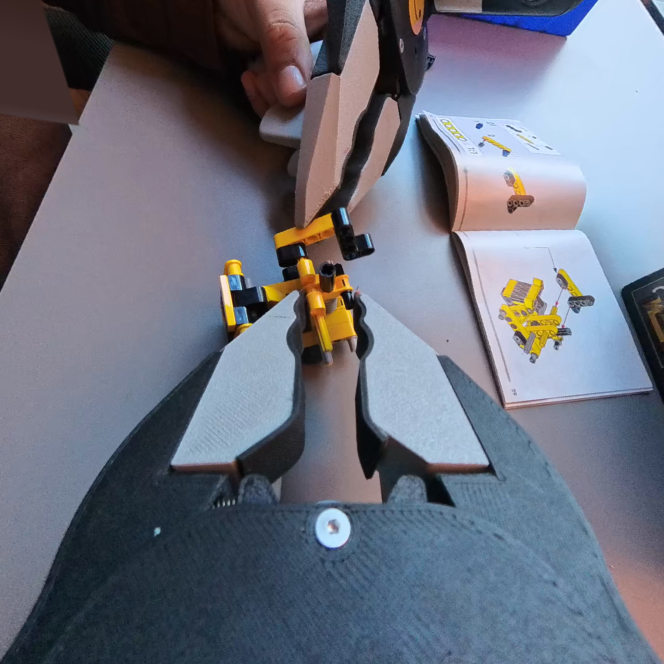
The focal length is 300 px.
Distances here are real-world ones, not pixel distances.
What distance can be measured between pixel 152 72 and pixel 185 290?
191 mm

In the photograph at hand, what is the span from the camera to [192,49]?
0.693 feet

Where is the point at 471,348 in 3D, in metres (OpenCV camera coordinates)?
(0.084, 0.010, 0.180)

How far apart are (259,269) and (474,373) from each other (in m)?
0.141

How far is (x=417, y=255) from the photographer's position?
7.78 inches

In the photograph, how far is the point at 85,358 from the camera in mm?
149

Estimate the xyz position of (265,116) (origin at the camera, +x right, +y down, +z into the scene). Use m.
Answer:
(-0.037, -0.120, 0.163)

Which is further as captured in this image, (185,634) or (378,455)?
(378,455)

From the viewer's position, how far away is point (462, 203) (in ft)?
0.651

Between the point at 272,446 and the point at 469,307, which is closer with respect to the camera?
the point at 272,446

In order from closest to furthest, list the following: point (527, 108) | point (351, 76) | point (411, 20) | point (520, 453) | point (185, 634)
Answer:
point (185, 634) < point (520, 453) < point (351, 76) < point (411, 20) < point (527, 108)

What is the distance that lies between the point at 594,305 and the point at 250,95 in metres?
0.269

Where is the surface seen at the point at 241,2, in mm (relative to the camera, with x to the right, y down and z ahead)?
(-54, -197, 173)

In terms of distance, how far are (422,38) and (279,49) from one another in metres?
0.091

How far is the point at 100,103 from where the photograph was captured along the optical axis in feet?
0.671

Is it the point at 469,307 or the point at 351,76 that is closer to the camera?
the point at 351,76

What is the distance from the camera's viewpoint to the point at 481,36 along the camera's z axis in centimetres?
30.2

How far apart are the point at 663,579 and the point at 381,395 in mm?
195

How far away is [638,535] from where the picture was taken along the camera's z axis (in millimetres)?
155

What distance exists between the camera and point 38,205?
0.180m

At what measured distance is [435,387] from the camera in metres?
0.083

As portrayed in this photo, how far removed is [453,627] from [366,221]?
19.8 centimetres

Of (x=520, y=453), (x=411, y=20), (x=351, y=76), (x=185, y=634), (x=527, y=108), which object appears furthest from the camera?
(x=527, y=108)
